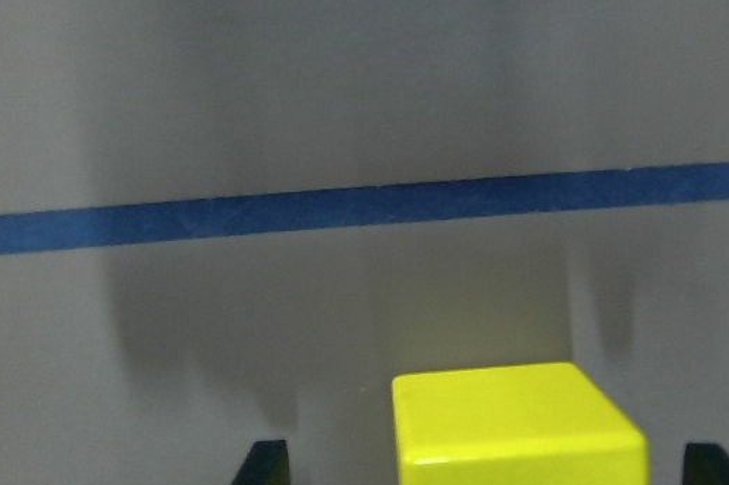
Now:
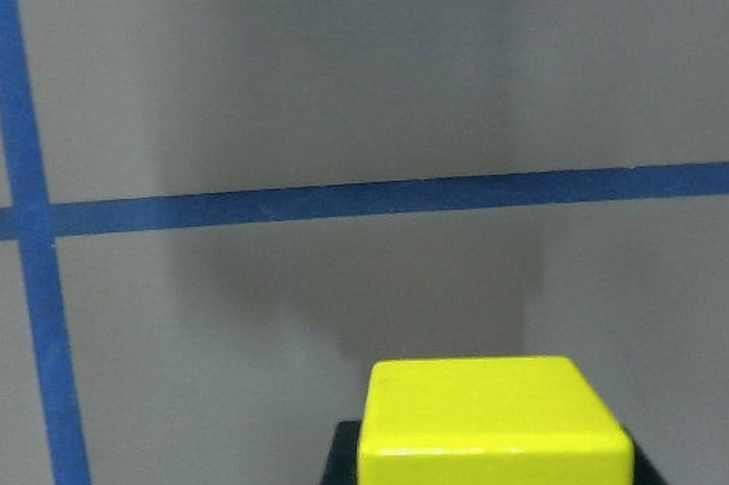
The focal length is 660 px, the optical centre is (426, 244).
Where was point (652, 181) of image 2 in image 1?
[652, 184]
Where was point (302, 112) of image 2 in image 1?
[233, 107]
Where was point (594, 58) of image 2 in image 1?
[582, 40]
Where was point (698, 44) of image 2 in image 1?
[704, 22]
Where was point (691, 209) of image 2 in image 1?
[699, 217]
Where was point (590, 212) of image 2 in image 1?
[580, 222]
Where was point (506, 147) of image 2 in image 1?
[480, 146]
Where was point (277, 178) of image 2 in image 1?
[204, 187]
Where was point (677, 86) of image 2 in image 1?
[680, 73]
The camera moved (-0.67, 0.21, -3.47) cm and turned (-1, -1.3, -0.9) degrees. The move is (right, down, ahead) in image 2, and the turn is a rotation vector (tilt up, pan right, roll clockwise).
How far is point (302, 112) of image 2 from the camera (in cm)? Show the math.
Same point in image 1: (233, 107)
Lens distortion: small
Corrected for the turn = (233, 107) rotated by (1, 1.3, 0.9) degrees = (251, 93)
Disparity in x = 251 − 302 = -51 px
Pixels from centre = 251 − 426 = -175 px
Depth = (focal length × move right − pixels from centre × move ahead) / disparity = (660 × (-0.67) − (-175) × (-3.47)) / (-51) = (-442.2 − 607.25) / (-51) = -1049.45 / (-51) = 20.6 cm
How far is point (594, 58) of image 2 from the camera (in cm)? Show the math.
Same point in image 1: (582, 40)
Lens distortion: small
Corrected for the turn = (582, 40) rotated by (1, 1.3, 0.9) degrees = (602, 29)
Disparity in y = 29 − 58 = -29 px
Pixels from centre = 29 − 244 = -215 px
Depth = (focal length × move down − pixels from centre × move ahead) / disparity = (660 × 0.21 − (-215) × (-3.47)) / (-29) = (138.6 − 746.05) / (-29) = -607.45 / (-29) = 20.9 cm
